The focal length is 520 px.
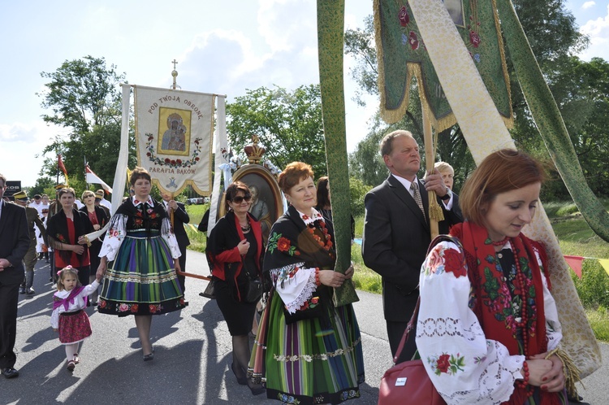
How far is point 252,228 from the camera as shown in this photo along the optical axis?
5047 millimetres

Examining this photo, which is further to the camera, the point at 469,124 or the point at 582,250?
the point at 582,250

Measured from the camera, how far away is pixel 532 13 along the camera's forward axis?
2138 cm

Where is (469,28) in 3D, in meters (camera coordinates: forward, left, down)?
(3.01, -0.96, -1.01)

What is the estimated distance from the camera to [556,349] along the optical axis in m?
1.84

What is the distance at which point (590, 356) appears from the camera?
84.3 inches

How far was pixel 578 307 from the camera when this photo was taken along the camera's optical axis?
211 cm

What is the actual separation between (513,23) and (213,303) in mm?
6593

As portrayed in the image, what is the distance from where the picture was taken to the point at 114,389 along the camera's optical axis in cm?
467

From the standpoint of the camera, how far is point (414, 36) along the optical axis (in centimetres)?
302

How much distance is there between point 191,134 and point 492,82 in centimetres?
585

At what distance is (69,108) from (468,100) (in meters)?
45.0

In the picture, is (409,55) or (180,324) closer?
(409,55)

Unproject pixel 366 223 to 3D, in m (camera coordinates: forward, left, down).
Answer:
(3.16, -0.38, 0.13)

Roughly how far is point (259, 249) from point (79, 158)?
39892 mm

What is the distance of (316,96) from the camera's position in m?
37.1

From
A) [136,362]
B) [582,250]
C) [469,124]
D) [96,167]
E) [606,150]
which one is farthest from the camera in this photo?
[96,167]

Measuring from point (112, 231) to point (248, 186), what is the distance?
191 centimetres

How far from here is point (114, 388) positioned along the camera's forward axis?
472 centimetres

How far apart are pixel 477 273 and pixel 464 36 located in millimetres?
1710

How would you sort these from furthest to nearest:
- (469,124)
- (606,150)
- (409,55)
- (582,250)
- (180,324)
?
(606,150)
(582,250)
(180,324)
(409,55)
(469,124)

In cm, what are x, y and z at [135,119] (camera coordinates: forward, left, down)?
(771, 253, -123)

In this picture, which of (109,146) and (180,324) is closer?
(180,324)
